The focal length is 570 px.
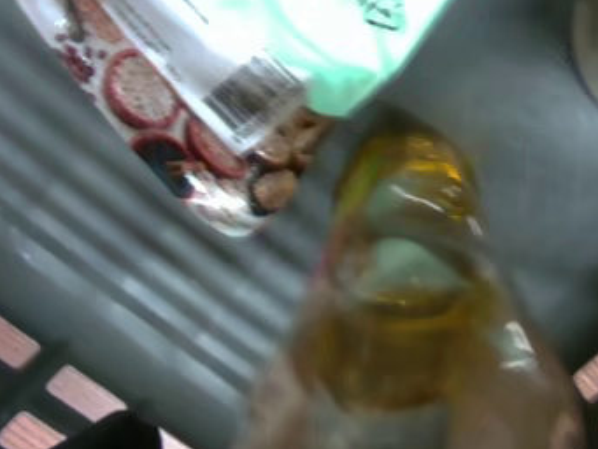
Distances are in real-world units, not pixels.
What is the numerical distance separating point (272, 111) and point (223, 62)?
0.052ft

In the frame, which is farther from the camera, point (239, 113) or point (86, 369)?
point (86, 369)

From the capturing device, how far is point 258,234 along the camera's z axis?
0.19 m

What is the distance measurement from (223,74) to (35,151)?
0.09 metres

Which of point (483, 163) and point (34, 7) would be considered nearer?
point (34, 7)

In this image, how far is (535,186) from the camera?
0.17m

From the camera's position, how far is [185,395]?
0.709 ft

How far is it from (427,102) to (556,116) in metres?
0.04

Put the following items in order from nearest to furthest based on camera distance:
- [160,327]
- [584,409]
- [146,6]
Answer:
[146,6], [584,409], [160,327]

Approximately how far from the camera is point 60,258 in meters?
0.21

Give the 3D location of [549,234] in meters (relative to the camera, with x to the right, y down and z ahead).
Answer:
(0.081, 0.003, 0.176)

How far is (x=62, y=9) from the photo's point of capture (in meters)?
0.15

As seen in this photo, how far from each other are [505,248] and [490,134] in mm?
38

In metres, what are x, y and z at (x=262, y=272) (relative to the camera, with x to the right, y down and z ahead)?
(-0.012, 0.017, 0.198)

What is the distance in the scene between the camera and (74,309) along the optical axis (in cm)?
21.2

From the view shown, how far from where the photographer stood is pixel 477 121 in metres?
0.17

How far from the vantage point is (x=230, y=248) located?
0.20m

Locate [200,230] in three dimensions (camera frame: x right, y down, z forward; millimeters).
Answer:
(-32, 2, 197)

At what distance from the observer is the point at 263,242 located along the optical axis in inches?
7.66

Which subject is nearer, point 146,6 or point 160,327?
point 146,6

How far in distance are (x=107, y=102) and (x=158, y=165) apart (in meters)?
0.02

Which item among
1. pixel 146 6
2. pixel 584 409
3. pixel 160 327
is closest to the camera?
pixel 146 6

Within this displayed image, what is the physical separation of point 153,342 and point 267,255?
0.06m
